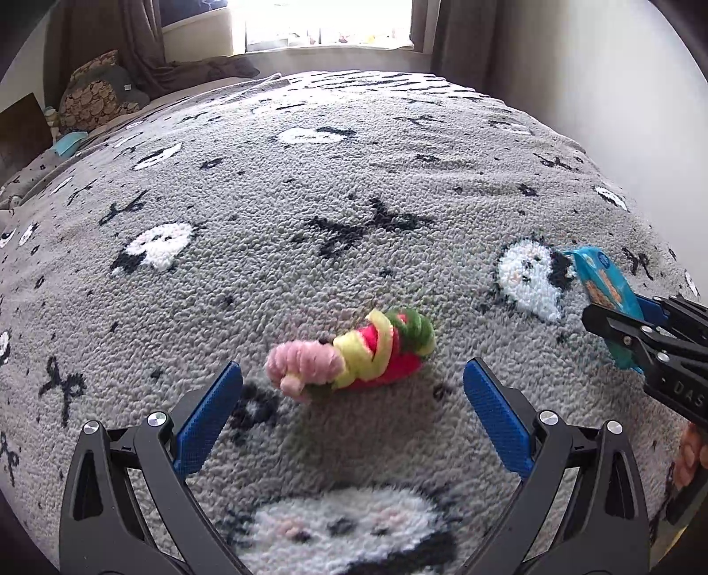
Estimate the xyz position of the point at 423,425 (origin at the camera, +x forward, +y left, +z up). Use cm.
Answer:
(11.4, -3.3, -6.7)

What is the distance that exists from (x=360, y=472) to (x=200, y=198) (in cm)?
26.3

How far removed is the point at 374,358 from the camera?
0.11 metres

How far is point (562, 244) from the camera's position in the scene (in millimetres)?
200

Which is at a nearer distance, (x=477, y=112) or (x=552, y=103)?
(x=477, y=112)

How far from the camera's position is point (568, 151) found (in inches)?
15.20

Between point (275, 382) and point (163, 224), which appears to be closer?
point (275, 382)

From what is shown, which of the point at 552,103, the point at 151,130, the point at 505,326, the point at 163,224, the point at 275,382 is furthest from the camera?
the point at 552,103

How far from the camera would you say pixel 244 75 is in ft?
3.06

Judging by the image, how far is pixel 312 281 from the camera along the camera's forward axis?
0.17m

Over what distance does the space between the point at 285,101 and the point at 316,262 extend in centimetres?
45.7

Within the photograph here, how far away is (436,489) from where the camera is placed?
94 mm

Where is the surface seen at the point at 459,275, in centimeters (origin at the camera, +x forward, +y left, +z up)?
(17.1, -6.9, 0.6)

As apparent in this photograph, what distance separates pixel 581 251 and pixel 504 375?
94 mm

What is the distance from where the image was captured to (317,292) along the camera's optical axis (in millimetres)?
161

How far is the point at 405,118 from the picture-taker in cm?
36.4

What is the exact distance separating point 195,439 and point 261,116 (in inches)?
18.47

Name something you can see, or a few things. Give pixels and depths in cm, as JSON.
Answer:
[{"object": "fuzzy coiled scrap", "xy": [354, 358], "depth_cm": 11.1}]
